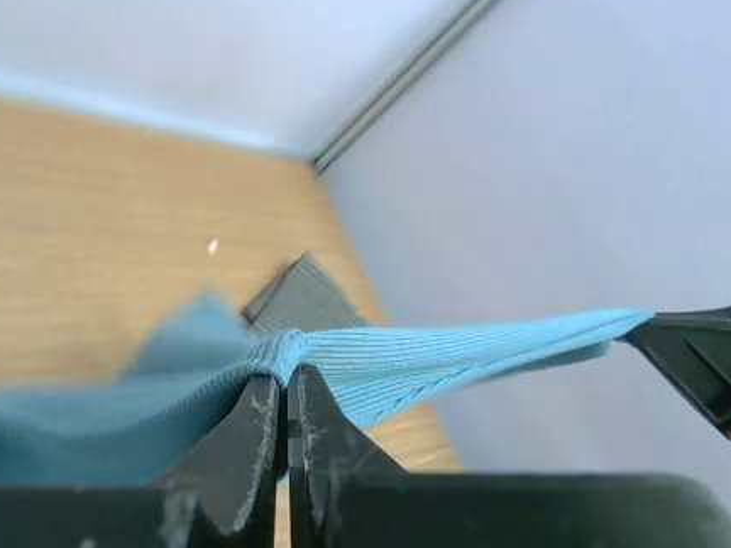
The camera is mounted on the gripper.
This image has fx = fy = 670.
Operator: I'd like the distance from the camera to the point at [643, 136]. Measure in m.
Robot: About 0.862 m.
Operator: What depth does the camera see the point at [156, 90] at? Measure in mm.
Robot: About 874 mm.
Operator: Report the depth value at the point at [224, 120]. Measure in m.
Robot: About 0.993 m.
